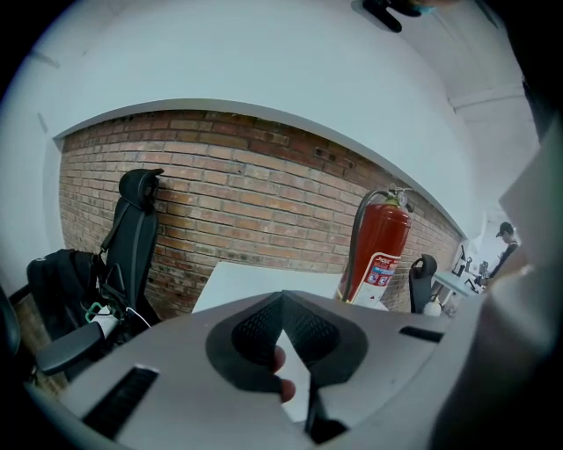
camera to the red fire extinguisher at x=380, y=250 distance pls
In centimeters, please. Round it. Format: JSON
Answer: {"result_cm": 26}
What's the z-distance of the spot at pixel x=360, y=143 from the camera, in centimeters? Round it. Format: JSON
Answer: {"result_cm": 47}
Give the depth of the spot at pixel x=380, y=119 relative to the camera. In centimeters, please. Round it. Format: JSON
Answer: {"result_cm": 44}
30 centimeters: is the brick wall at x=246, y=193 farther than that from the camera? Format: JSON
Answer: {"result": true}
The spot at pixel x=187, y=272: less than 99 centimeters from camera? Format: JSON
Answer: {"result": true}
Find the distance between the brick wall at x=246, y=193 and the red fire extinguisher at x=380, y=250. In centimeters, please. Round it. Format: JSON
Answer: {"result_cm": 54}
